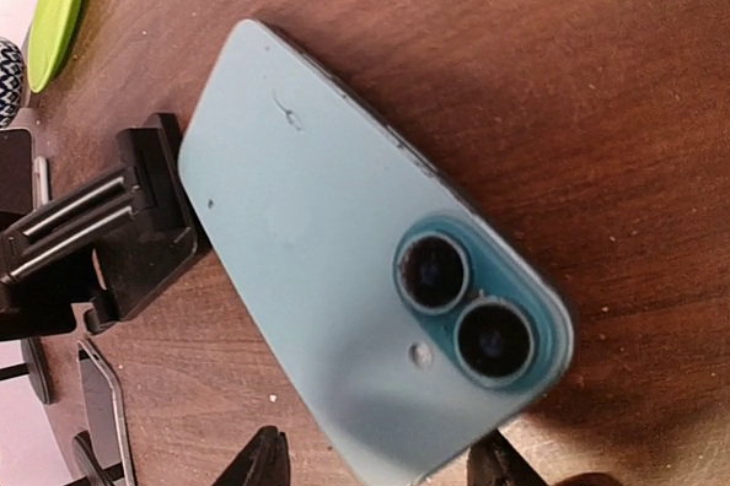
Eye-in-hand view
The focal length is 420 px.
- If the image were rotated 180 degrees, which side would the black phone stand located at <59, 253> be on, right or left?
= right
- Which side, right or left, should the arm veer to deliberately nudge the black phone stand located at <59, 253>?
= left
